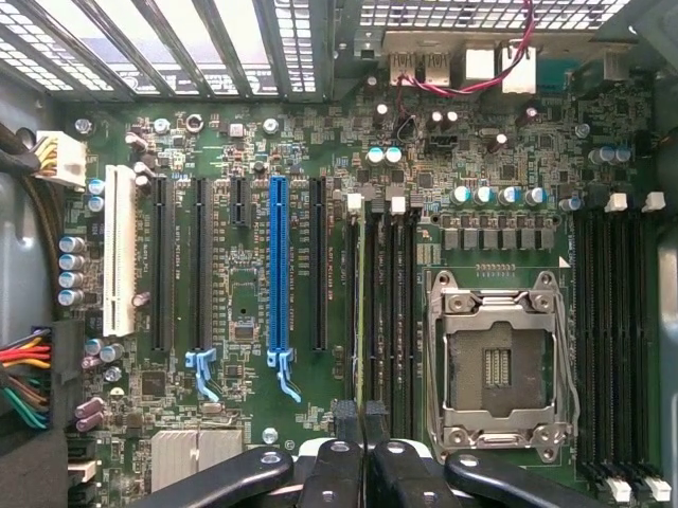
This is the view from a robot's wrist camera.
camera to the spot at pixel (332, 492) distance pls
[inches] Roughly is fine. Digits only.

3

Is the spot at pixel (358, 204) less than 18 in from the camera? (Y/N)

Y

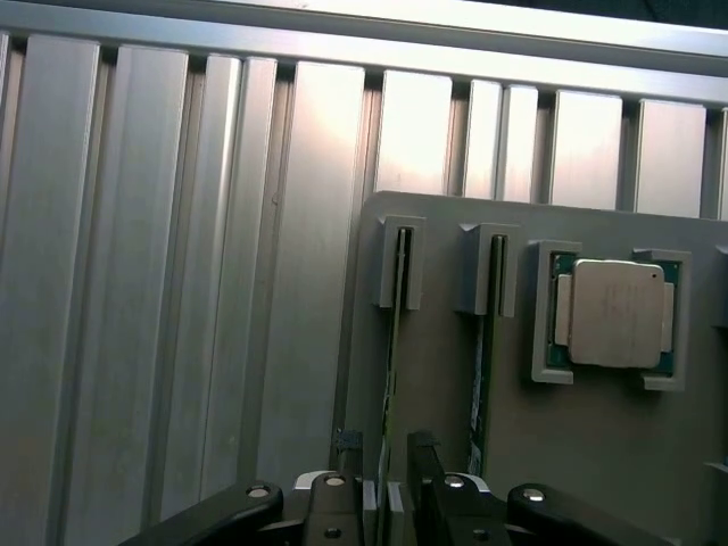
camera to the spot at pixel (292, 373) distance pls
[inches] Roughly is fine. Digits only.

8

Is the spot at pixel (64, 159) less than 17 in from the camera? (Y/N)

Y

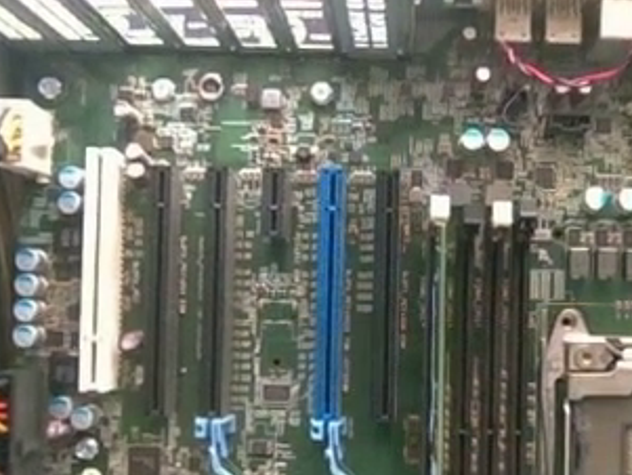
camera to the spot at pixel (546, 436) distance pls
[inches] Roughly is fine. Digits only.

11

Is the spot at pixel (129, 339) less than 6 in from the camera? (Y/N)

N

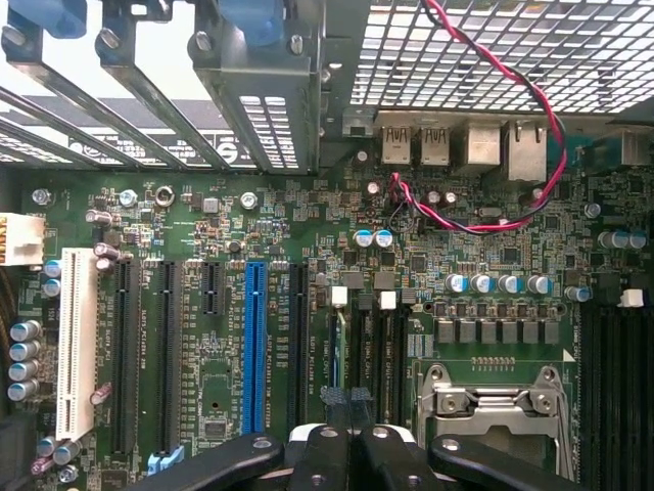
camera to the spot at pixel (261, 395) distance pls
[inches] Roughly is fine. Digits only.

7

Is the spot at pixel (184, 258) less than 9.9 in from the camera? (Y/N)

Y

